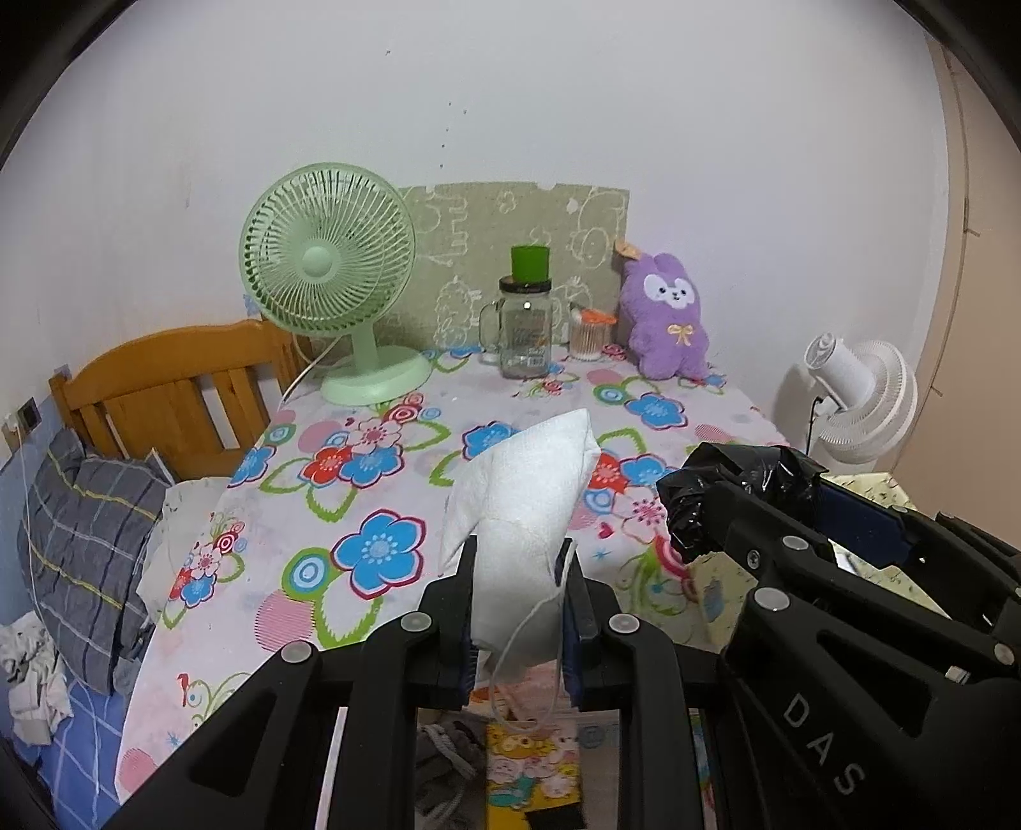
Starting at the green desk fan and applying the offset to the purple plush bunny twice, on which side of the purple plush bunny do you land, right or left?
Right.
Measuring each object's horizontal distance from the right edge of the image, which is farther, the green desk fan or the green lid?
The green desk fan.
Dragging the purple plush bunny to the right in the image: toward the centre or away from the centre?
Away from the centre.
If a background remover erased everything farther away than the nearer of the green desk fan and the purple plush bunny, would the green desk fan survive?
Yes.
